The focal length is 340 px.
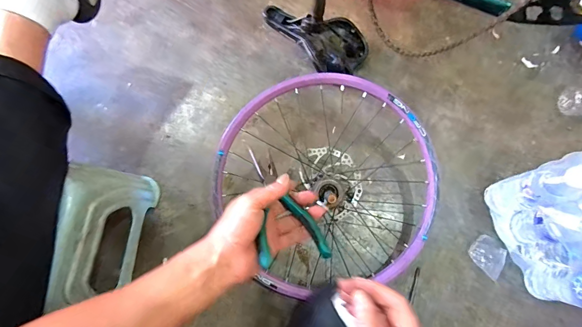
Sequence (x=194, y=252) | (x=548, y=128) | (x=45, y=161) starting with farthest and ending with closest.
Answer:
(x=548, y=128)
(x=45, y=161)
(x=194, y=252)

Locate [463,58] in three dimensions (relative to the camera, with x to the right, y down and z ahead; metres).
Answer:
(0.405, -0.246, 0.798)

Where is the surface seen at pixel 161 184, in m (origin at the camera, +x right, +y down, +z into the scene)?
(-0.267, 0.044, 0.701)

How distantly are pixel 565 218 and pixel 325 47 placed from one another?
1.781 feet

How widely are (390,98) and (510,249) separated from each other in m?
0.405

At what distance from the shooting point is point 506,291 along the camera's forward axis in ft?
2.245

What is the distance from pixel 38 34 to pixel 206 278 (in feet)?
1.456

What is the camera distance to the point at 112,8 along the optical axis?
0.812 metres

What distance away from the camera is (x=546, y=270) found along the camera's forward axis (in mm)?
627

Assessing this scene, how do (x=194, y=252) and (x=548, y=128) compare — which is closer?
(x=194, y=252)

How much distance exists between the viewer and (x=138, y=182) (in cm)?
64.0

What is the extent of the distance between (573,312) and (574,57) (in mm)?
570

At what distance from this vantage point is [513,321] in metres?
0.647

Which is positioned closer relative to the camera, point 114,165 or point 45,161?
point 45,161

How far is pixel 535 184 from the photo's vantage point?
57.0 centimetres

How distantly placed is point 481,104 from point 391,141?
0.244 m

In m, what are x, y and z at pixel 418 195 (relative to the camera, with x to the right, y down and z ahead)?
(0.263, 0.066, 0.700)

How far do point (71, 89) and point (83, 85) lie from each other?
0.026m

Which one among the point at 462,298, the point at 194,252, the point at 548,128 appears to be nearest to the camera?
the point at 194,252

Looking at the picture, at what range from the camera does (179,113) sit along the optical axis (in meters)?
0.743

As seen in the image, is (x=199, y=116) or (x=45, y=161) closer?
(x=45, y=161)

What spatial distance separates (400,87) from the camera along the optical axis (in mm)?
806

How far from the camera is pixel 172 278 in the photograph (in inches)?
13.46
